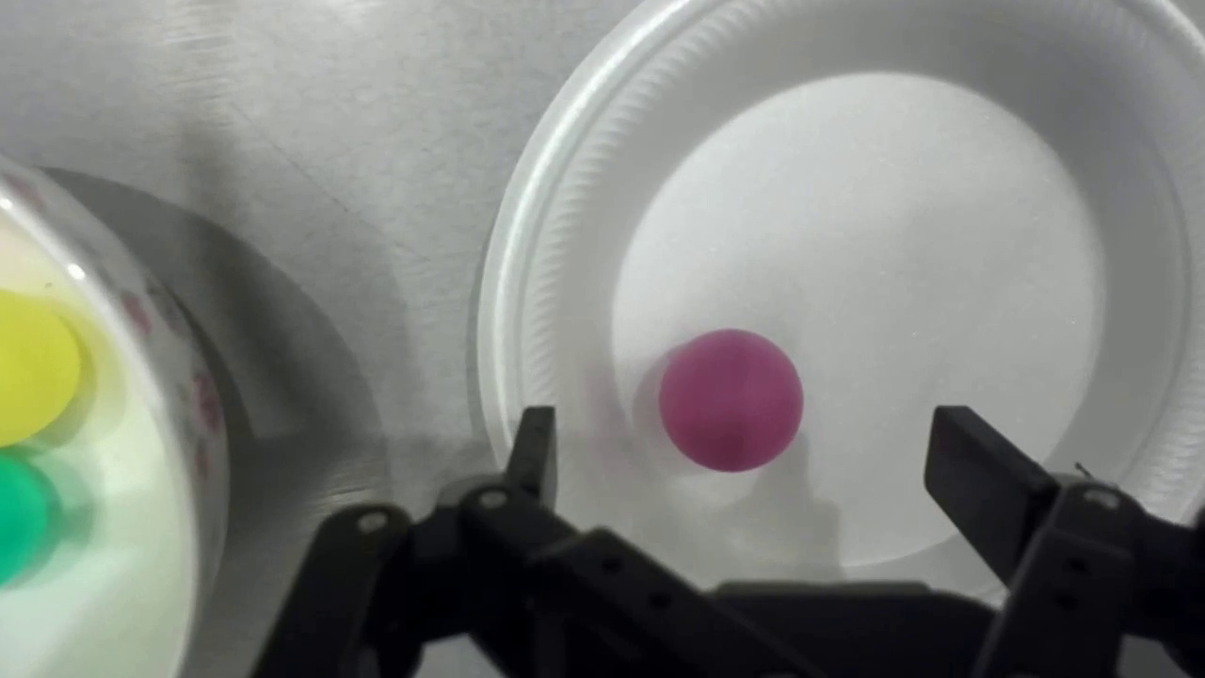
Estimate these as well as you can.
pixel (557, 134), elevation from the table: 0.7 in
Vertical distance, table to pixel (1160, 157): 0.8 in
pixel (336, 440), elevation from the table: 0.0 in
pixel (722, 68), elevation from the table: 0.7 in
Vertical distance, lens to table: 8.0 in
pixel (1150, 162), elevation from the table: 0.8 in
